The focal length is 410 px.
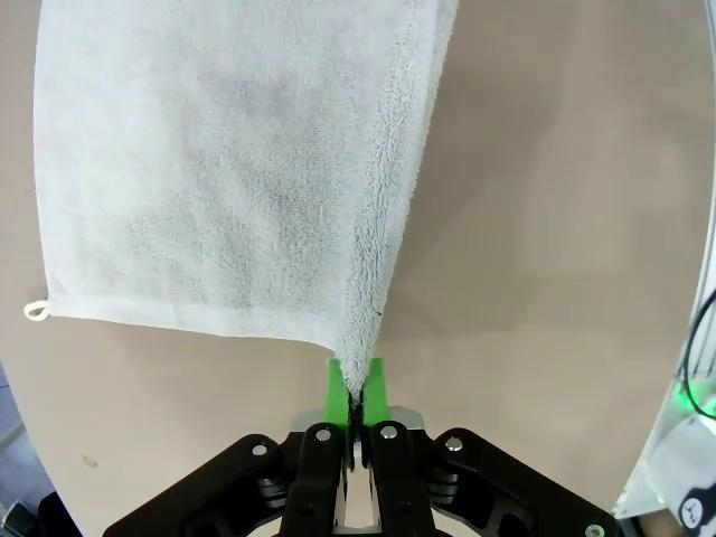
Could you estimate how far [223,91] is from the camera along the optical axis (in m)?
0.20

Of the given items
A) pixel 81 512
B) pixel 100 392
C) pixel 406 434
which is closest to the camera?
pixel 406 434

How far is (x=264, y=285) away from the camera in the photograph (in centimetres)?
23.4

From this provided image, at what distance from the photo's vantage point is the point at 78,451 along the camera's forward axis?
0.31 metres

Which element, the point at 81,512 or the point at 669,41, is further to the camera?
the point at 81,512

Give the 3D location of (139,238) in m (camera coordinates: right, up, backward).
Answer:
(-0.139, 0.024, -0.234)

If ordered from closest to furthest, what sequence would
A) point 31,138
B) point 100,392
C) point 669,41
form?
point 669,41 < point 31,138 < point 100,392

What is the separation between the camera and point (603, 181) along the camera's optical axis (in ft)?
0.64

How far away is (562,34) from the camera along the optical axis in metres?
0.17

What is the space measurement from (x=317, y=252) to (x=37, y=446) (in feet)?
1.33

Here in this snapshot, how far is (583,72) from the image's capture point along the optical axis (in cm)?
17.9

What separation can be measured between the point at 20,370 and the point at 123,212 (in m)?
0.23

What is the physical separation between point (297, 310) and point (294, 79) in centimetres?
13.1

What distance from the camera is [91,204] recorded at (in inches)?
9.08

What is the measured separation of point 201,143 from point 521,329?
0.707 feet

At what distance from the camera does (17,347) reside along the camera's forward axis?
28.2cm

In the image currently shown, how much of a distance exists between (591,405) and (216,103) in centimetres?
30.5

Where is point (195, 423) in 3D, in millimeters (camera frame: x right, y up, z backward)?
(-120, -110, -274)

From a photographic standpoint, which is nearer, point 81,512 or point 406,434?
point 406,434

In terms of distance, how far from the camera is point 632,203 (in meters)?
0.20

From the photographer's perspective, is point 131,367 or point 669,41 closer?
point 669,41

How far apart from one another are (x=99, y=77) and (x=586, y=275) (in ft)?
1.08

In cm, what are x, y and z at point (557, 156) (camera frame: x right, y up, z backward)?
(10.9, 6.5, -19.5)
